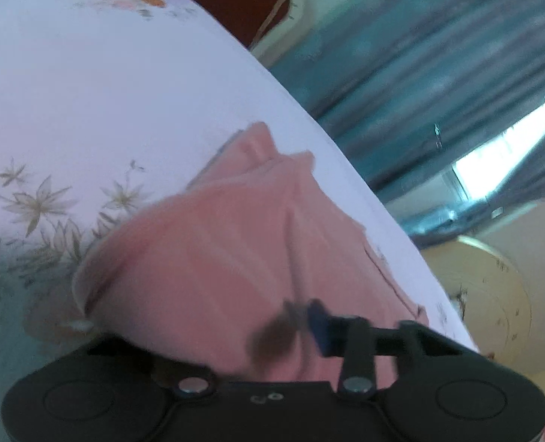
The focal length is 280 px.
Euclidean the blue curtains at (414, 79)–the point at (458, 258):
100 centimetres
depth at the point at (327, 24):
100 centimetres
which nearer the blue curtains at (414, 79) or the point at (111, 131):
The point at (111, 131)
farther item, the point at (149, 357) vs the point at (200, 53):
The point at (200, 53)
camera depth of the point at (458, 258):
132 centimetres
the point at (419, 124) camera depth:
108 centimetres
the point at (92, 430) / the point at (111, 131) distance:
14 centimetres
